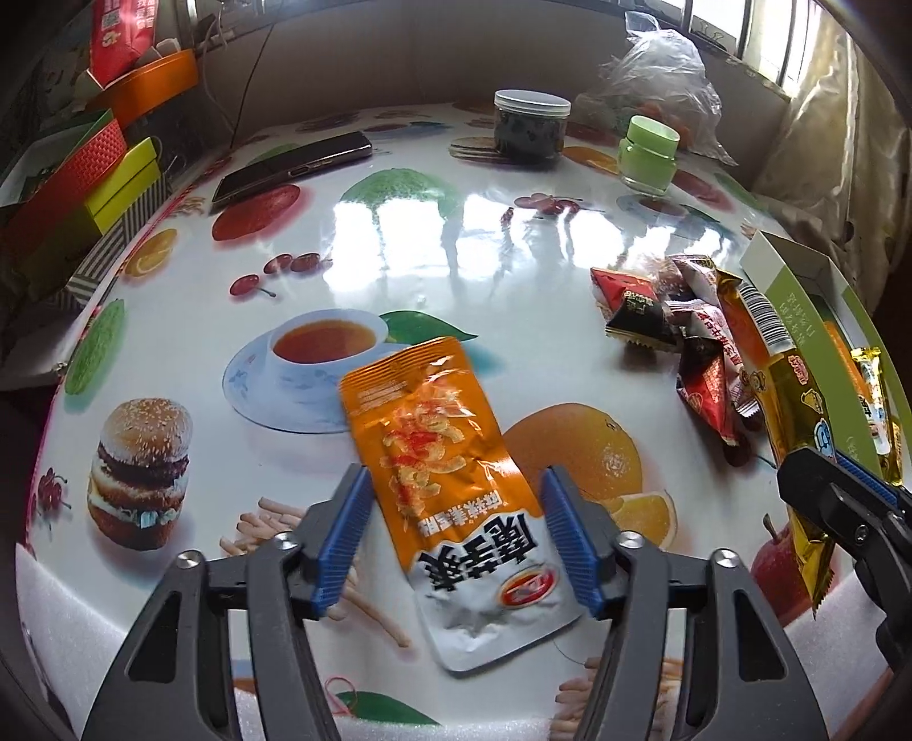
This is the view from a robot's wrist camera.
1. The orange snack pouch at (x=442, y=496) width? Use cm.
approx. 5.1 cm
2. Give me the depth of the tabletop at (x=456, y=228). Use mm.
approx. 202 mm
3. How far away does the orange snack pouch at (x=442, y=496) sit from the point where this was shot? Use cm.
approx. 11.4 cm
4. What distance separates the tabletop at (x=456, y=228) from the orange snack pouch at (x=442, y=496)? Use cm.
approx. 16.0 cm
